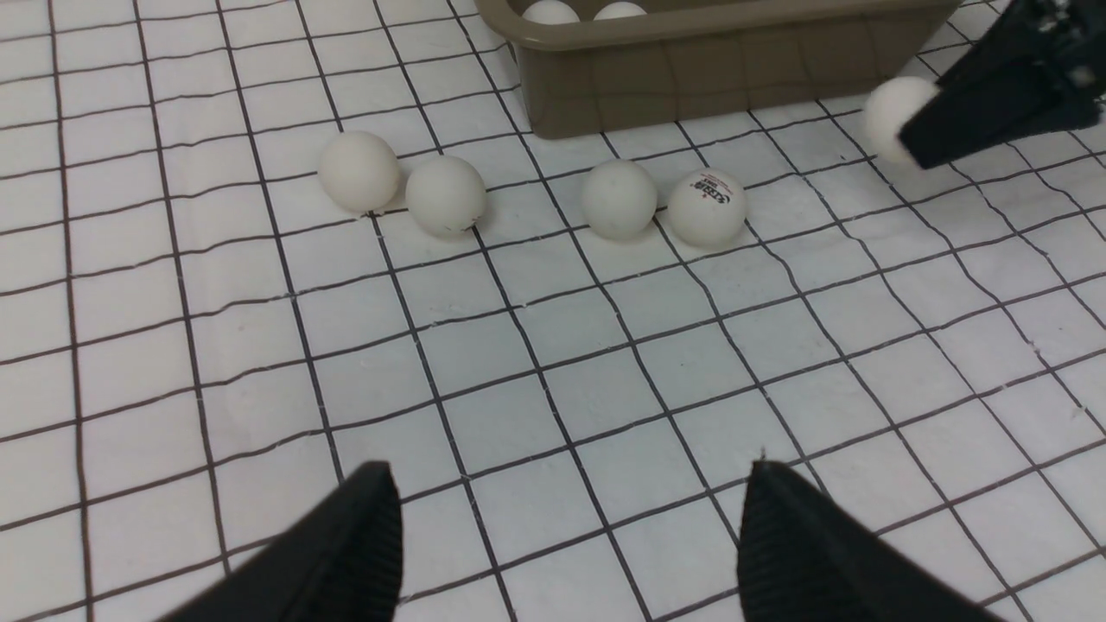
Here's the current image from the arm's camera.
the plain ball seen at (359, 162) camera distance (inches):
15
